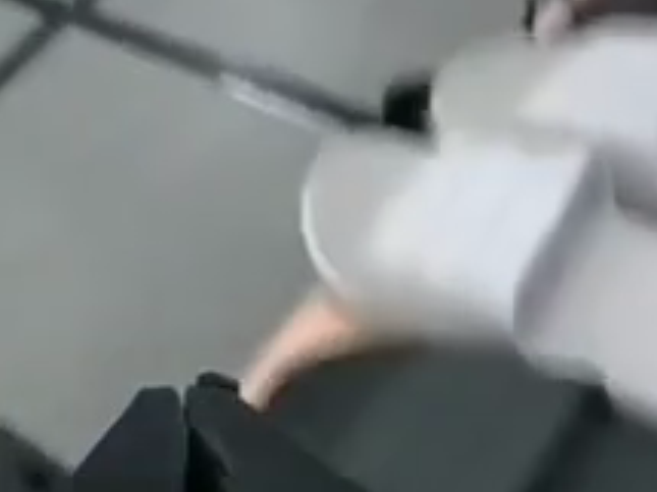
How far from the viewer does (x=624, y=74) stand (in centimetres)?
49.5

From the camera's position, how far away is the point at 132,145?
199.0cm

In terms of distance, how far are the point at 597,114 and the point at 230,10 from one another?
1830 millimetres

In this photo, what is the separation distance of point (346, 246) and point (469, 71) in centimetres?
12.9

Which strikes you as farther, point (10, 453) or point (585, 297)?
point (10, 453)

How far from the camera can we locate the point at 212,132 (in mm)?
1989

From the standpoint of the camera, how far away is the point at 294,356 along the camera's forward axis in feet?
1.523

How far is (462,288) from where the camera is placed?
0.437 meters

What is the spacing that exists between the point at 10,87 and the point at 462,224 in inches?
74.65

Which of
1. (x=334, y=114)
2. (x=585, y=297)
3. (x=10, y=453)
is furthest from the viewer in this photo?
(x=334, y=114)

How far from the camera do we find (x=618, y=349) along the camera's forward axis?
0.443 meters

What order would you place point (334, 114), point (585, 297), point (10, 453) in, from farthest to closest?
1. point (334, 114)
2. point (10, 453)
3. point (585, 297)

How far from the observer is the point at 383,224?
467mm

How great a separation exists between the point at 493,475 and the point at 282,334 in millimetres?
146

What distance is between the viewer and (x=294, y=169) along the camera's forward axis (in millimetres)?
1900

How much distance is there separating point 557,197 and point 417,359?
0.307ft

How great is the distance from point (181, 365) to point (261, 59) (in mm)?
750

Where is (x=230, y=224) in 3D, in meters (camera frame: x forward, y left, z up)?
(1.834, 0.184, 0.039)

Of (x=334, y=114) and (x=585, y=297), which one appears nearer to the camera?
(x=585, y=297)

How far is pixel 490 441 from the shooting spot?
384 mm

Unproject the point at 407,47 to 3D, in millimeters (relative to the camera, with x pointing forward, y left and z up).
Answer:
(2084, -145, 398)

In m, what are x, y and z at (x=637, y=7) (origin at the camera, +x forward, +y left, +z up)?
(0.808, -0.219, 0.176)

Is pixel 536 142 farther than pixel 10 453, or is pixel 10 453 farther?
pixel 10 453
